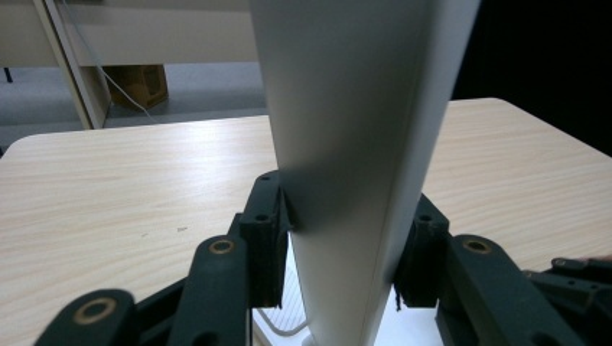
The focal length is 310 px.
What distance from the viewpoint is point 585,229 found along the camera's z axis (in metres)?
0.343

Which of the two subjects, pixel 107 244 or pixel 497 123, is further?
pixel 497 123

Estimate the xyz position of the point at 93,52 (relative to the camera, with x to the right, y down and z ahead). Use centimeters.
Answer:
(-92.6, -52.8, 135.8)

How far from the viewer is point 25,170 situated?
0.333 meters

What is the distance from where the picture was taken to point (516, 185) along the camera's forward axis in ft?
1.306

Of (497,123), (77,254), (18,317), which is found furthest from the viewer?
(497,123)

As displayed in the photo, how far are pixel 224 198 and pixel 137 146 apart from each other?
0.494ft

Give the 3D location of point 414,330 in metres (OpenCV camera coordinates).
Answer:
(0.082, 0.117, 0.230)

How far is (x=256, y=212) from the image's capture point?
0.264 feet

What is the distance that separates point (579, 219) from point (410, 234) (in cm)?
40.3

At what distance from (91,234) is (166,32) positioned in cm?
137.3

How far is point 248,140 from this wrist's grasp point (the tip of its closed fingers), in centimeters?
32.6

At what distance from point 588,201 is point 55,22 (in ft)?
5.616

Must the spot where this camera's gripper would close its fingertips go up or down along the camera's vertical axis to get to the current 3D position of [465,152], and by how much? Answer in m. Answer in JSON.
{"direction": "up", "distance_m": 0.037}

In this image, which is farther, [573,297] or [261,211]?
[573,297]

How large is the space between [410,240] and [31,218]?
0.347 metres

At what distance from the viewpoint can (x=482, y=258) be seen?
64mm

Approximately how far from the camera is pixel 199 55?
1.493 m

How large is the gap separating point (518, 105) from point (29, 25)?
1957 millimetres

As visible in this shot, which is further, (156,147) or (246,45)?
(246,45)

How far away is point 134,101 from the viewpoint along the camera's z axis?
1734mm

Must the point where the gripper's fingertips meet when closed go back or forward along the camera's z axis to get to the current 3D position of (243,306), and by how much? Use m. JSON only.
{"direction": "back", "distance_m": 0.060}

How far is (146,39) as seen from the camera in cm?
138.6

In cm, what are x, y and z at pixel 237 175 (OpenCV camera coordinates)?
(-7.7, 0.3, 36.2)

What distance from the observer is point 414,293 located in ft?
0.260

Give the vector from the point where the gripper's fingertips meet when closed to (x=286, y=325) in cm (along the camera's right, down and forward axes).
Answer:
(-2.4, 10.3, 11.2)

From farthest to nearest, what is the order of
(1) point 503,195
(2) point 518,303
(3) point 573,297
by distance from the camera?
(1) point 503,195
(3) point 573,297
(2) point 518,303
